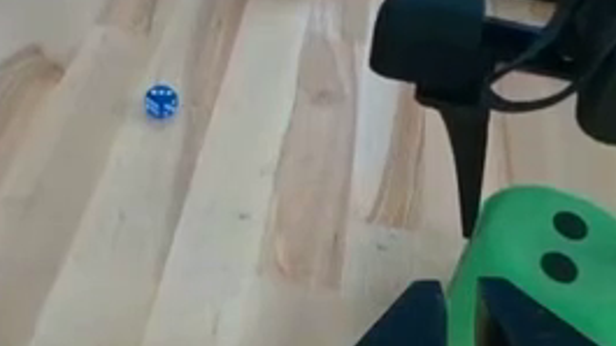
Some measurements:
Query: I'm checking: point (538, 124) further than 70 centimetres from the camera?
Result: No.
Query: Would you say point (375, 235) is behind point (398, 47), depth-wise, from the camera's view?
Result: Yes.
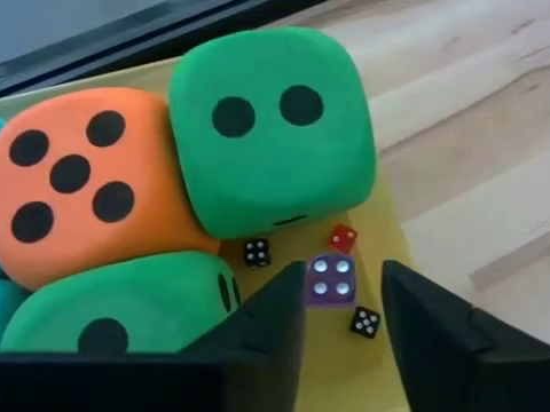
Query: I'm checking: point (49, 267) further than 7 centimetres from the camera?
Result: Yes.
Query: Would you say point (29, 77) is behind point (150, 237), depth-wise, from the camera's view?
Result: Yes.
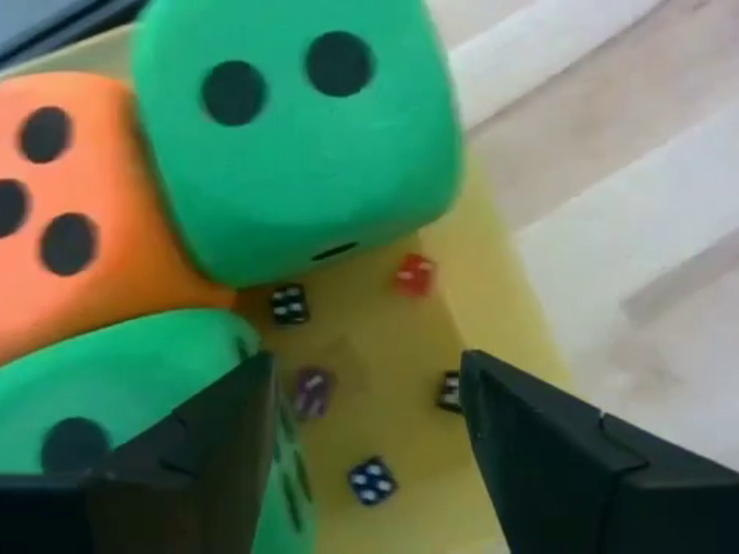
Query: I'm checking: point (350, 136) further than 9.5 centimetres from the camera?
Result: Yes.
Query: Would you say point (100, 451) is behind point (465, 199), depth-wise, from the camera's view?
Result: No.
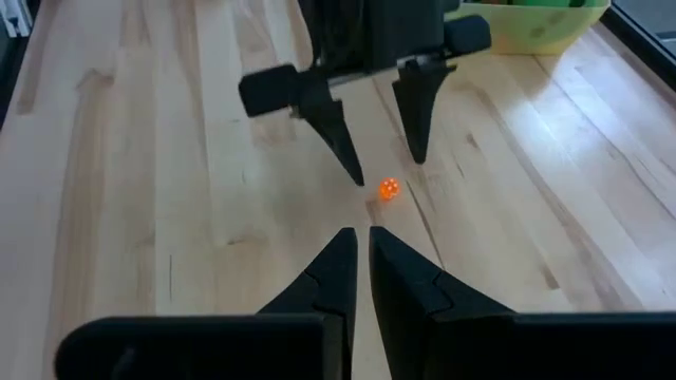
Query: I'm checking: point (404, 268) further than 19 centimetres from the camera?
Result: No.
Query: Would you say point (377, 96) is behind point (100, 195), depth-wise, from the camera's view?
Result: Yes.
